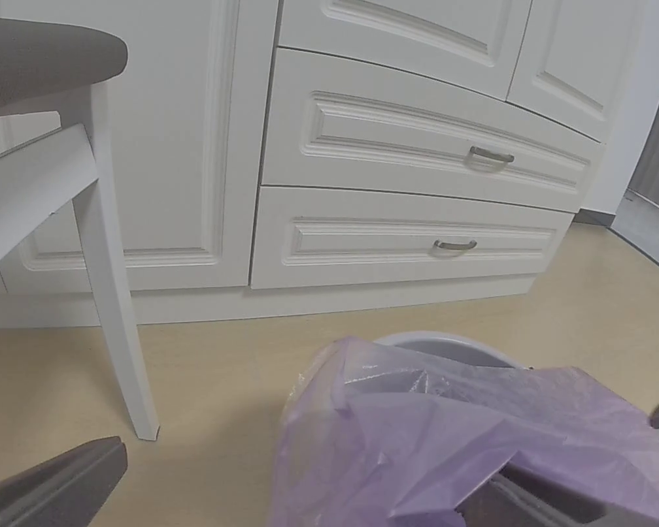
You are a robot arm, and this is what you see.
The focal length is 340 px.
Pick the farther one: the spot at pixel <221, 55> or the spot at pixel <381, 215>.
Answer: spot at pixel <381, 215>
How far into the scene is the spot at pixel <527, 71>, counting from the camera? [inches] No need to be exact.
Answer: 20
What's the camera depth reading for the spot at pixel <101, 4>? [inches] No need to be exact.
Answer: 10
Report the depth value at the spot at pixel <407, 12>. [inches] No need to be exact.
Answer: 16
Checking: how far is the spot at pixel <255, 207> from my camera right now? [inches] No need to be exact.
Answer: 19
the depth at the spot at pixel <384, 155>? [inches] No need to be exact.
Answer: 20
